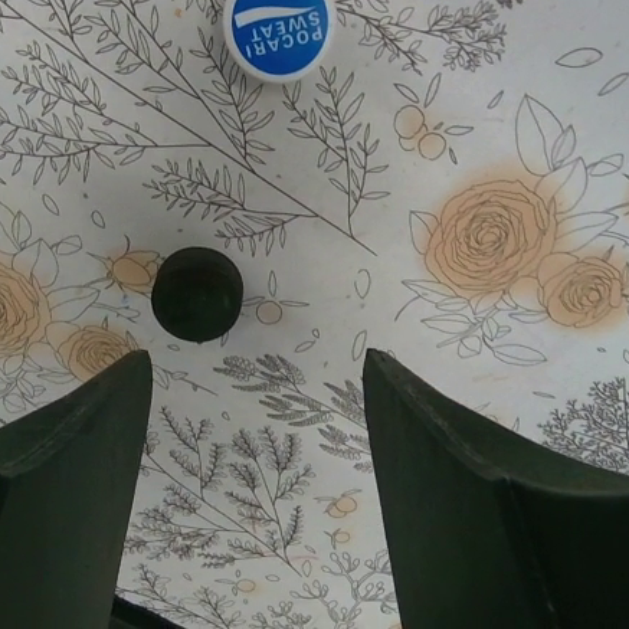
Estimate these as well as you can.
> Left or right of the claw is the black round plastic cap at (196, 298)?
Left.
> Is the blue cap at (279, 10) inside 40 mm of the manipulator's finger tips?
Nope.
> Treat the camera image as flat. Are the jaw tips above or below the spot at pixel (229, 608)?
Above.
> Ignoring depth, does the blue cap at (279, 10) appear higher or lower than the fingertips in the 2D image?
Higher.
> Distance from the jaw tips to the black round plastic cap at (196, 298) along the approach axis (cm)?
Roughly 3.3 cm.
